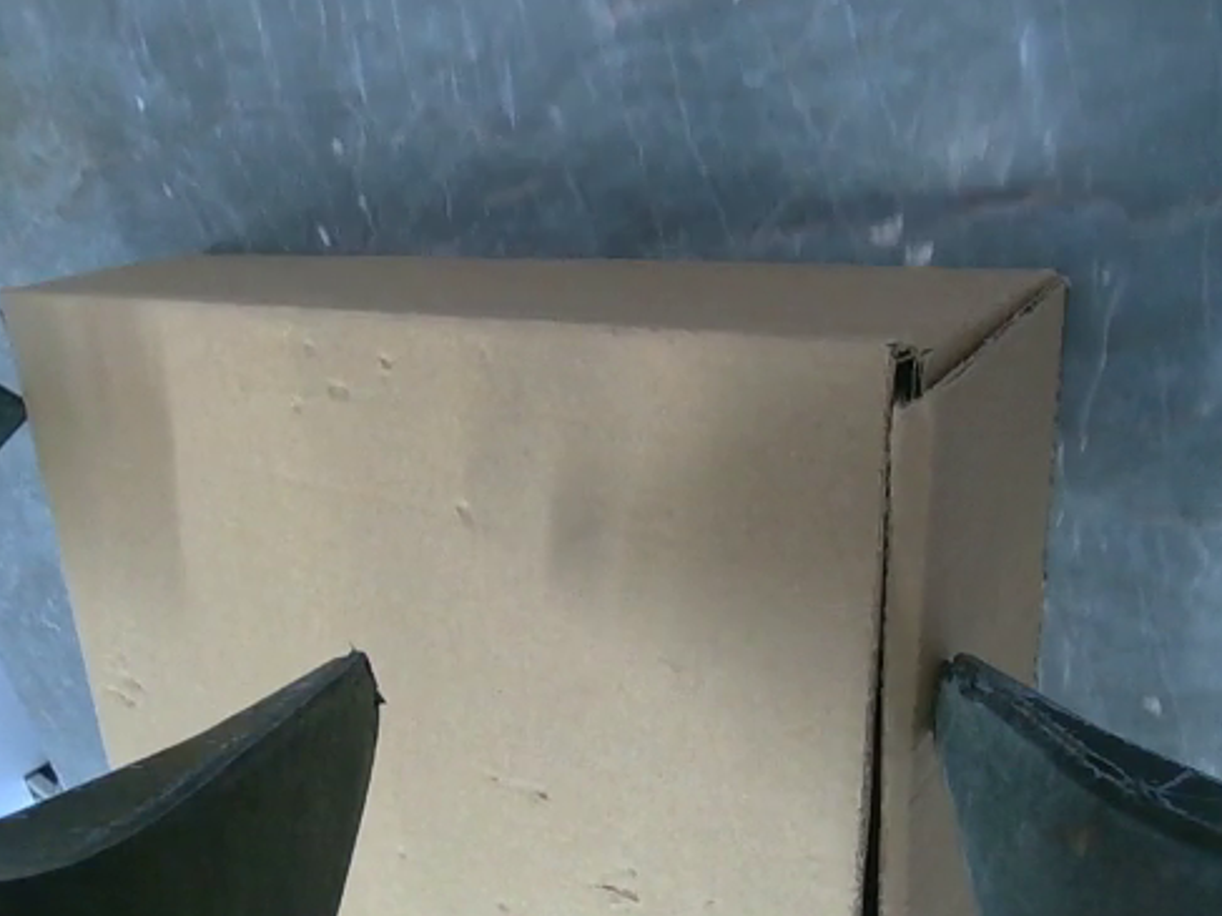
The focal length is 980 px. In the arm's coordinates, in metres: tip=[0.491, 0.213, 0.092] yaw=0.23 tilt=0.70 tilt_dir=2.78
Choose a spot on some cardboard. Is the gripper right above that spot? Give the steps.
Cardboard: pixel (653, 530)
Going straight down, the gripper lands at: (668, 665)
Error right in the picture ≈ -0.004 m
Error up in the picture ≈ 0.021 m
Picture right, in the arm's axes = (cos(yaw), sin(yaw)) = (cos(0.23), sin(0.23)) = (0.974, 0.228)
Picture up, in the arm's axes = (-sin(yaw), cos(yaw)) = (-0.228, 0.974)
Move = error right × picture right + error up × picture up = -0.004 × (0.974, 0.228) + 0.021 × (-0.228, 0.974) = (-0.009, 0.020) m
Target = tip + move = (0.491, 0.213) + (-0.009, 0.020) = (0.482, 0.233) m
Distance to move = √((-0.009)² + 0.020²) = 0.022 m
Lined up (within 0.02 m)? 0.022 ≥ 0.02, so no
